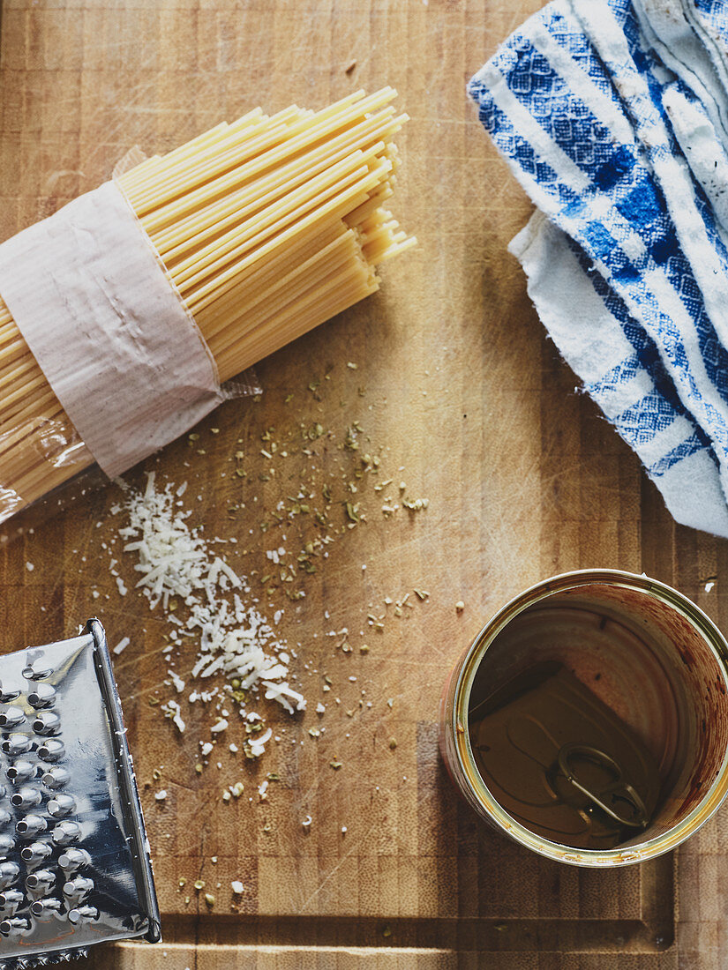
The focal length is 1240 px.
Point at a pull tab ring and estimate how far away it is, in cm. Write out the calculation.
Pixel: (610, 788)
Endpoints: (562, 745), (647, 824)
Size in the image = sqrt((647 - 562)^2 + (824 - 745)^2) = 116 px
Physical size ≈ 3.5 cm
Distance = focal length * physical size / size in the image = 1240 * 3.5 / 116 = 37.4 cm
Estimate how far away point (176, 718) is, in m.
0.397
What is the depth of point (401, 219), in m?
0.407
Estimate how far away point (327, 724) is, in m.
0.398
